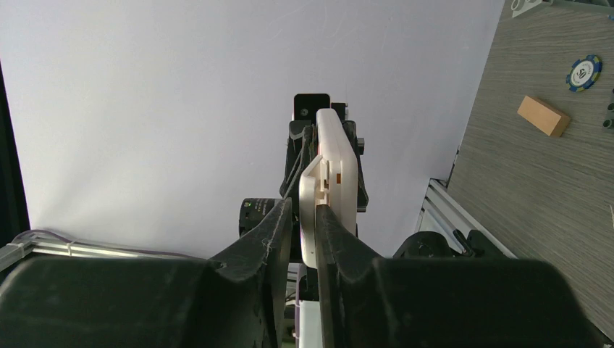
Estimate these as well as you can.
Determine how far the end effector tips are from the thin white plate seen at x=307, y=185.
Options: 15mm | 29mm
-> 15mm
